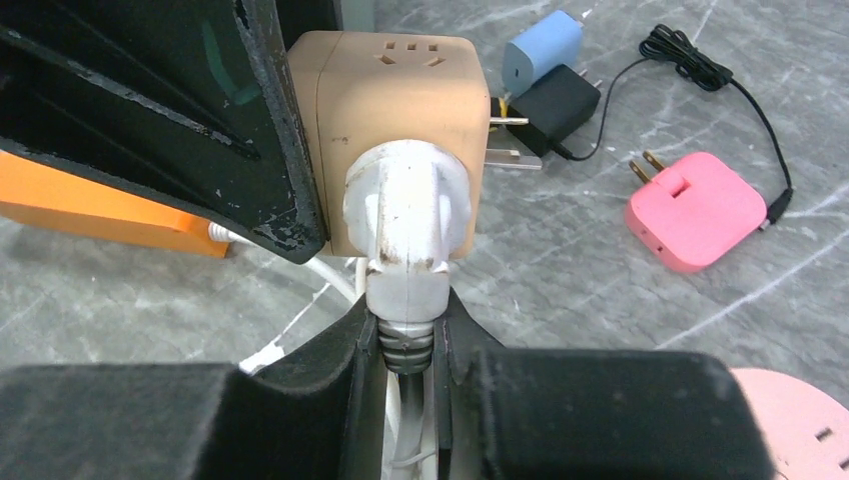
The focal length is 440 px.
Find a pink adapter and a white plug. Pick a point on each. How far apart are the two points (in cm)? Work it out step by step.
Pink adapter: at (695, 210), depth ≈ 24.6 cm
White plug: at (406, 215), depth ≈ 9.8 cm
Offset in the image plane ≈ 15.6 cm
Depth offset = 24.6 − 9.8 = 14.8 cm
Distance = √(offset in the image plane² + depth offset²) = √(15.6² + 14.8²) = 21.5 cm
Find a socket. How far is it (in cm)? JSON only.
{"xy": [400, 111], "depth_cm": 10.6}
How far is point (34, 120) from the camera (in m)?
0.086
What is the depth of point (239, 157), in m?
0.101
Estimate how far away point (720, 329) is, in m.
0.237
